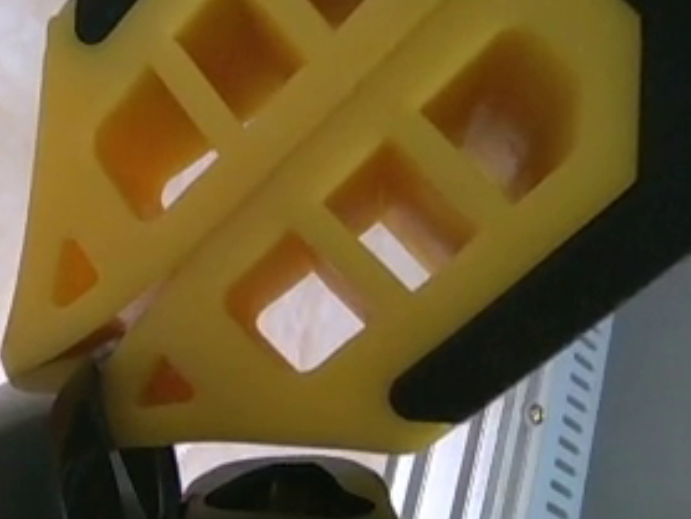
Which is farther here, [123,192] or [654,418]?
[654,418]

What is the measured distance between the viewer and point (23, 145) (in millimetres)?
308

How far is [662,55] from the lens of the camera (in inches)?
2.85

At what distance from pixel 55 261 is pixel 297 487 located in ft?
0.099

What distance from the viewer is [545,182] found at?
76 millimetres

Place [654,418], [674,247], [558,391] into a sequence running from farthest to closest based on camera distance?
[654,418] > [558,391] > [674,247]

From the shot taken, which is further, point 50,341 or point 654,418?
point 654,418

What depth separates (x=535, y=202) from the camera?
0.076m

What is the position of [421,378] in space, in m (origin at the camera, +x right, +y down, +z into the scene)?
(0.006, 0.009, 0.080)

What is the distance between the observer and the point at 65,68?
0.086 metres

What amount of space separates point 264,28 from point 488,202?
0.024 meters

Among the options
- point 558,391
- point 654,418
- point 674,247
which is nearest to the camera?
point 674,247

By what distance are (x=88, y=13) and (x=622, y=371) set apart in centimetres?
49.5

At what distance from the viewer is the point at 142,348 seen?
8.7 centimetres

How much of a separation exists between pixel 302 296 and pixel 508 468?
0.477 ft

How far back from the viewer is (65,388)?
0.078m

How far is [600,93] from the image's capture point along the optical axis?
0.242 ft

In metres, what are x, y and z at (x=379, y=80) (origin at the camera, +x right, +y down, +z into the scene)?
(0.002, -0.014, 0.078)

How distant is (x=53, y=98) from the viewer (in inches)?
3.40

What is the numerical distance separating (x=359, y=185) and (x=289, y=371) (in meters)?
0.017

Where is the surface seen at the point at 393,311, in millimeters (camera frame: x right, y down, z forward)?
(4, 4, 80)
